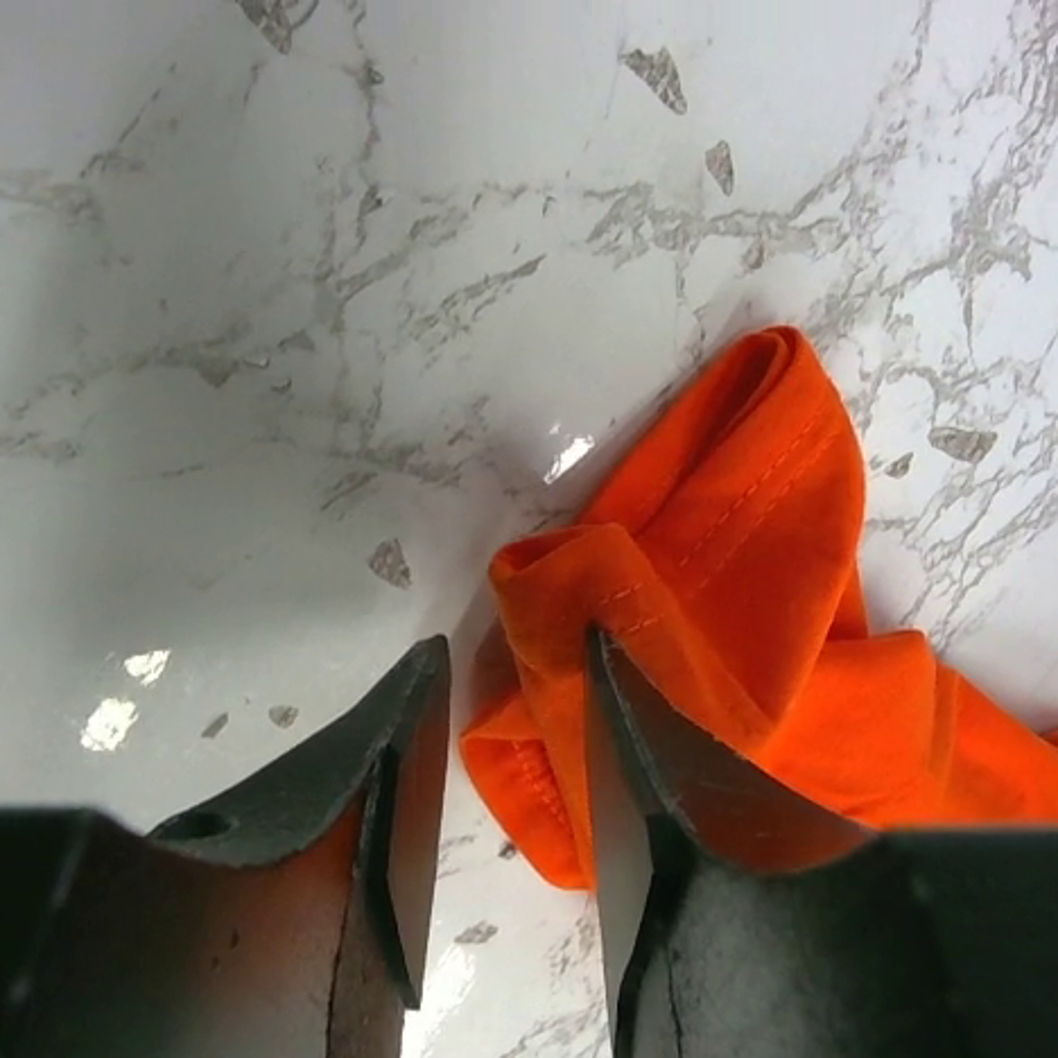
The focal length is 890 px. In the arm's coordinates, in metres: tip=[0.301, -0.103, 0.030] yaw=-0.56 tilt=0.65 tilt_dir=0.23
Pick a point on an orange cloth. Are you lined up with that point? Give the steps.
Orange cloth: at (715, 552)
Where the gripper would land if it went straight down: (457, 605)
Gap right in the picture ~ 0.047 m
Gap up in the picture ~ 0.007 m
Picture right, in the arm's axes = (cos(yaw), sin(yaw)) = (cos(-0.56), sin(-0.56)) = (0.847, -0.531)
Picture up, in the arm's axes = (-sin(yaw), cos(yaw)) = (0.531, 0.847)
Move = gap right * picture right + gap up * picture up = 0.047 * (0.847, -0.531) + 0.007 * (0.531, 0.847) = (0.044, -0.019) m
New position = tip + move = (0.301, -0.103) + (0.044, -0.019) = (0.345, -0.122) m
Distance to move = sqrt(0.044**2 + (-0.019)**2) = 0.048 m
Lined up (within 0.02 m)? 0.048 >= 0.02, so no
